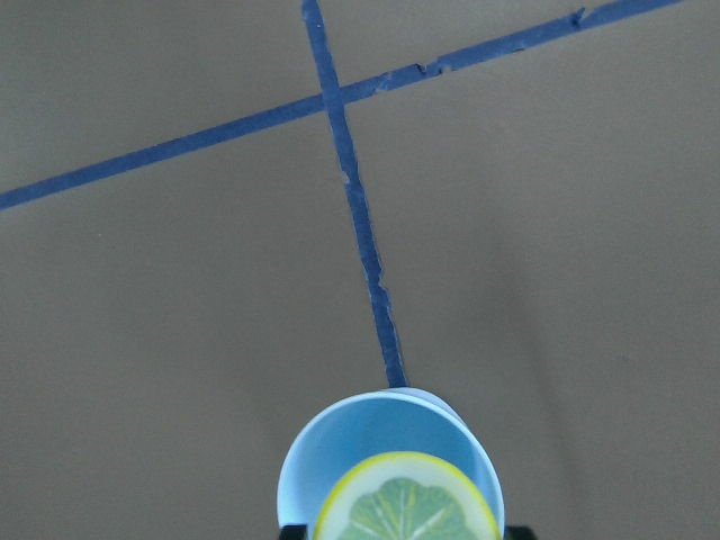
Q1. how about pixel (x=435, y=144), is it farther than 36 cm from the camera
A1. nope

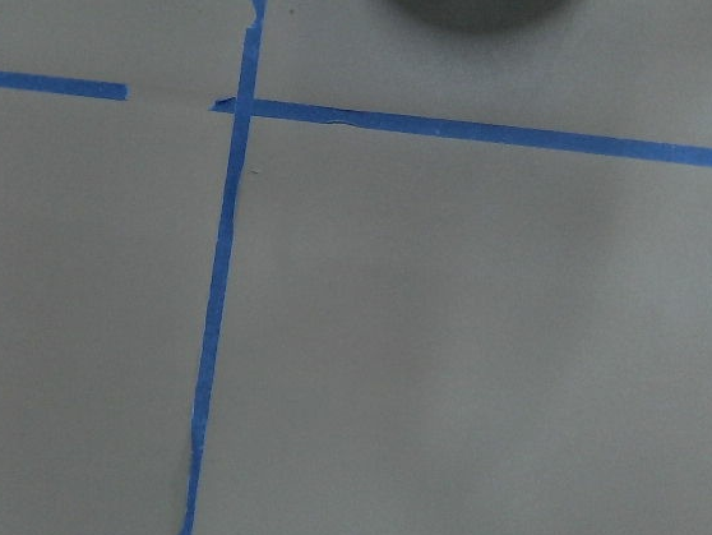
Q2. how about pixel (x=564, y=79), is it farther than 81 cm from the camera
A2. nope

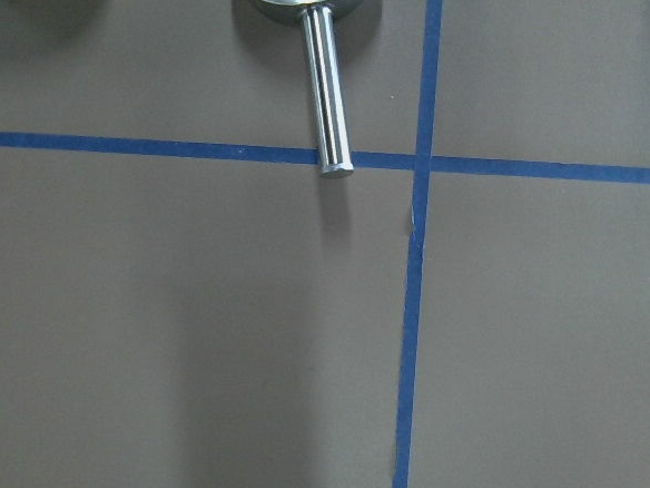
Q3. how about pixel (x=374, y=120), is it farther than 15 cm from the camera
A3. yep

